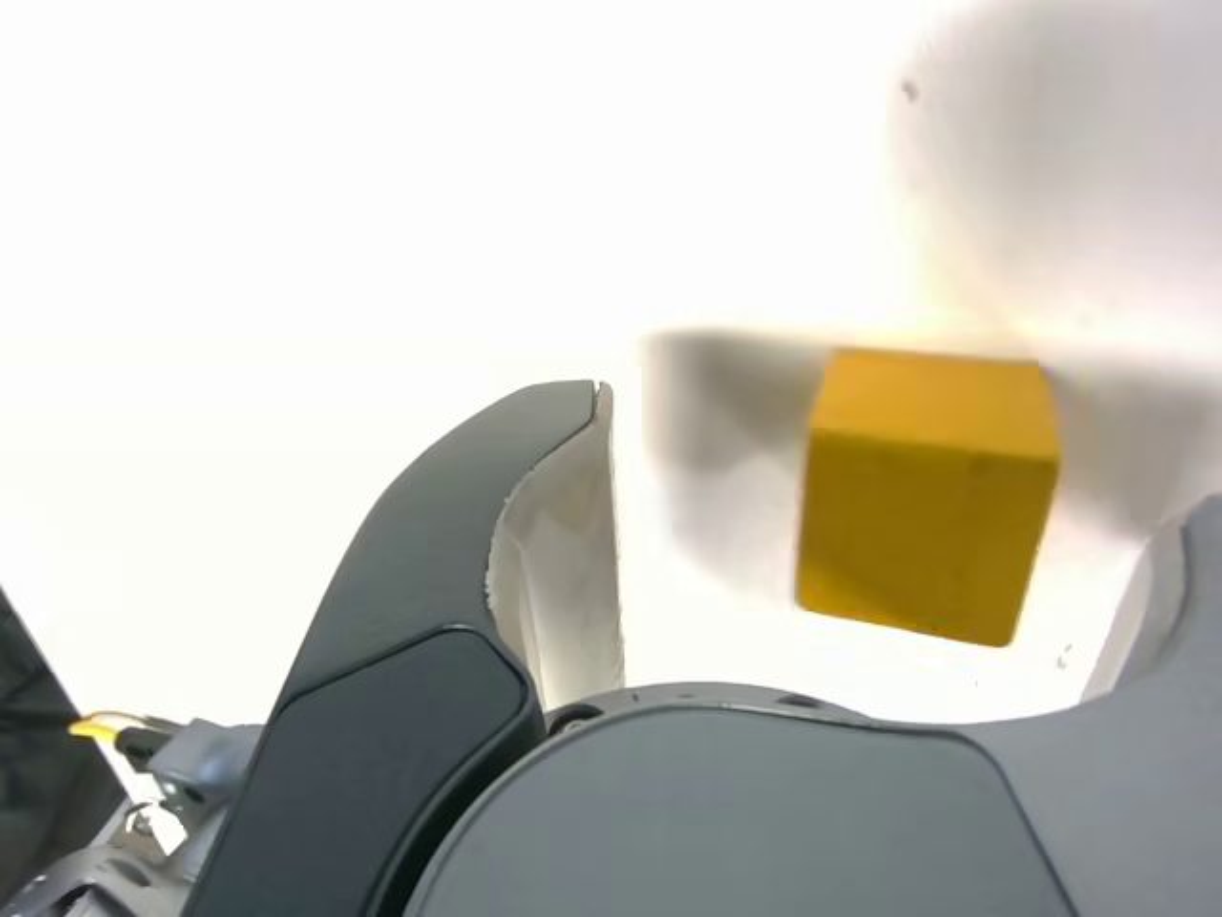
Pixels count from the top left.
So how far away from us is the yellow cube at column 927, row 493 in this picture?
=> 12.1 cm
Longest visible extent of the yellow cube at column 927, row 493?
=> 5.2 cm
